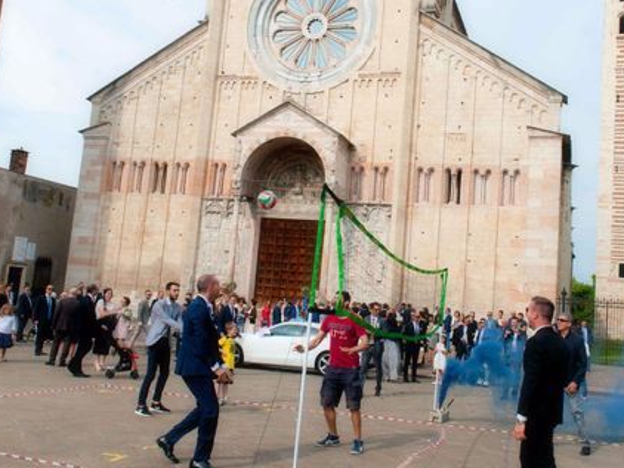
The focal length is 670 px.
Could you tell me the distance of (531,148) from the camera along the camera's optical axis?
21730mm

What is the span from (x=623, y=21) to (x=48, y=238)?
126ft

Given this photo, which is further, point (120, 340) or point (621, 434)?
point (120, 340)

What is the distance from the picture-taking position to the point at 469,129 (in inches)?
905

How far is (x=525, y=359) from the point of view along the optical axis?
5642 mm

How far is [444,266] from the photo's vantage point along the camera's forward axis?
22.5m

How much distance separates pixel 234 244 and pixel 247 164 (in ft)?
9.74

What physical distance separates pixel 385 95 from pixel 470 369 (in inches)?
587

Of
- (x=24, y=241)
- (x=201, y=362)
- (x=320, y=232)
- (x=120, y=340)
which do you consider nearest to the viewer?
(x=320, y=232)

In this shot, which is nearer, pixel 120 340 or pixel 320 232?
pixel 320 232

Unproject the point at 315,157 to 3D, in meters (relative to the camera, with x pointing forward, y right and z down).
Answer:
(25.30, 0.15, -2.90)

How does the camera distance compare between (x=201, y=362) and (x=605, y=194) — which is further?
(x=605, y=194)

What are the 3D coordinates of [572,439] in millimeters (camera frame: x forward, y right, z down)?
(9614, 3768, 2964)

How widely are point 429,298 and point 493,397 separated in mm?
11316

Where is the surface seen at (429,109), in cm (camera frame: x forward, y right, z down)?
(2370, 420, -444)

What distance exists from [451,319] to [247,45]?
13.7 meters

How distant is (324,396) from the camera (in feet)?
26.5

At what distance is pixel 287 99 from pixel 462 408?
1532cm

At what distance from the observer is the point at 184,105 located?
2657 cm

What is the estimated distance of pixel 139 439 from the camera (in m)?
7.80

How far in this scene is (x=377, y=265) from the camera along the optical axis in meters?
23.3

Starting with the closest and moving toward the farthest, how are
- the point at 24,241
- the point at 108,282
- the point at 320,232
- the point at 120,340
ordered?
the point at 320,232, the point at 120,340, the point at 108,282, the point at 24,241

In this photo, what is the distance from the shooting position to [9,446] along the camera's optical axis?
7.04 meters
